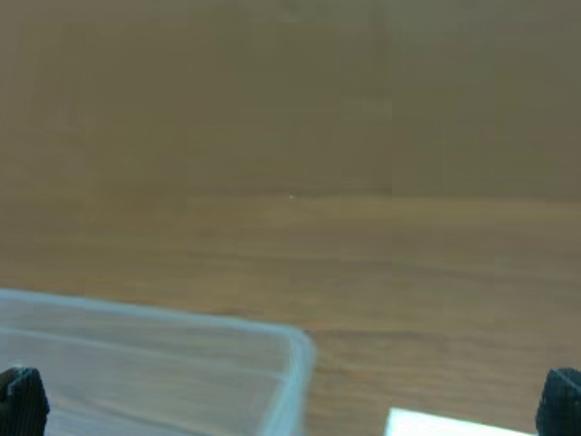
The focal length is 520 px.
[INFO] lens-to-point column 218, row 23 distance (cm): 62
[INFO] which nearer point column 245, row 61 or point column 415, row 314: point column 415, row 314
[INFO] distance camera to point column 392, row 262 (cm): 51
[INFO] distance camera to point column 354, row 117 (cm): 62
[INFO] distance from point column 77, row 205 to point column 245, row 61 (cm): 32
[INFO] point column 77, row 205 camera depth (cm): 74
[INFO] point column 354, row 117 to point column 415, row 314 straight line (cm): 27
